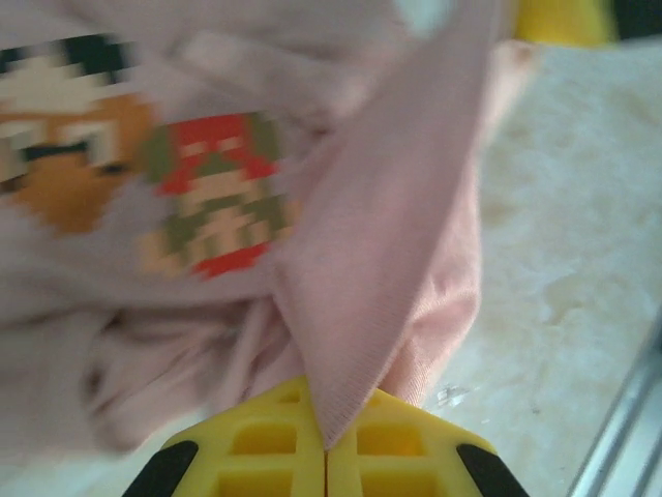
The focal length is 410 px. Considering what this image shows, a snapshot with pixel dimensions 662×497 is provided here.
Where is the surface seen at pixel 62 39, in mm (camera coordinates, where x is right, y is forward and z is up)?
(-148, 228, 120)

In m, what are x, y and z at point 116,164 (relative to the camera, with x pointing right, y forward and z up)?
(-0.114, 0.222, 0.048)

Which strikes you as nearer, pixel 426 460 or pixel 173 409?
pixel 426 460

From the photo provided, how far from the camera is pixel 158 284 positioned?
215mm

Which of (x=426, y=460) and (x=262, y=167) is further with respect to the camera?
(x=262, y=167)

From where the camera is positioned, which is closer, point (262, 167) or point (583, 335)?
point (262, 167)

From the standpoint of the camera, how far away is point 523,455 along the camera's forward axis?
26.4cm

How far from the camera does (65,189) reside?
0.22 metres

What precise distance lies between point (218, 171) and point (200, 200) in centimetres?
2.0

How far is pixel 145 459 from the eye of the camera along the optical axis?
21.9cm

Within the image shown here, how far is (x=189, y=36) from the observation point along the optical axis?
9.53 inches

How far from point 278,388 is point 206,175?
0.17m

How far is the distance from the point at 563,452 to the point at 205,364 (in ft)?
0.80

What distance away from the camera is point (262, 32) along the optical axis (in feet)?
0.84

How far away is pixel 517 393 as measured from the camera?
272 millimetres

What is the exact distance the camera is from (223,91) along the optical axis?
0.793ft

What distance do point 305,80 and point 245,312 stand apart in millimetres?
143
